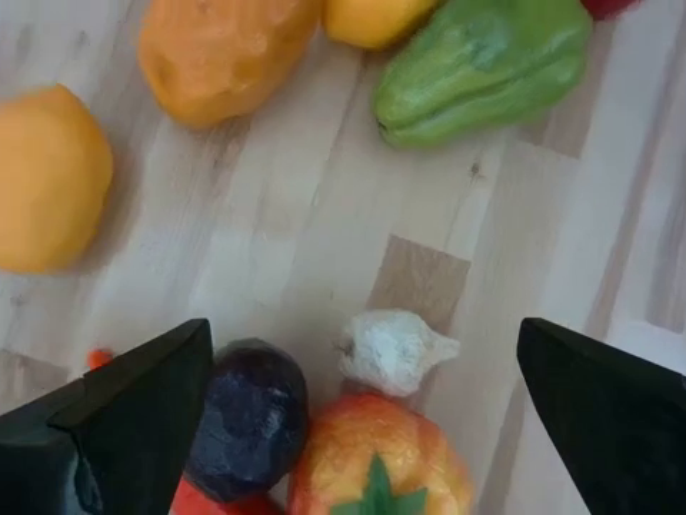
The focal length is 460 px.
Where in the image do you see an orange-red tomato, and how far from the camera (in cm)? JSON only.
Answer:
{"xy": [378, 465], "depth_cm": 18.1}

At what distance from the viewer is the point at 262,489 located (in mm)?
178

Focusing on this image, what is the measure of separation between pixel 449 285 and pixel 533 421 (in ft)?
0.288

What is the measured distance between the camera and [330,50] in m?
0.247

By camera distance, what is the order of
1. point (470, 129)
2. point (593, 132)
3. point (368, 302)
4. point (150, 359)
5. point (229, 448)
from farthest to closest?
point (593, 132) > point (368, 302) > point (470, 129) > point (229, 448) > point (150, 359)

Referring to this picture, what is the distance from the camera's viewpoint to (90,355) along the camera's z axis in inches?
8.61

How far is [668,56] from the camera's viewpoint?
0.277 m

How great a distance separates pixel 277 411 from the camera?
0.180 m

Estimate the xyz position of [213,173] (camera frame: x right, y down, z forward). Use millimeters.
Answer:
(-67, -43, 236)

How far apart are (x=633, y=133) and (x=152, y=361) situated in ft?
0.953

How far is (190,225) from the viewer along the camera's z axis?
233 mm

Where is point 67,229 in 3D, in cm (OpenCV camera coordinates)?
(-11.6, -1.2, 18.9)

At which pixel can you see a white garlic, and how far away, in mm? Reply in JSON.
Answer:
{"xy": [393, 351], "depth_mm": 203}

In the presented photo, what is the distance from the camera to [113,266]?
8.91 inches

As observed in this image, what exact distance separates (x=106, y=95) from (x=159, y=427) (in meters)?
0.207

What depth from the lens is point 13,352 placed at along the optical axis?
0.714 ft

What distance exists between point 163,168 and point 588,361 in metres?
0.211

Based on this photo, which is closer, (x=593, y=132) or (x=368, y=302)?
(x=368, y=302)

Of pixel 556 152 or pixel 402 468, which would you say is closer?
pixel 402 468
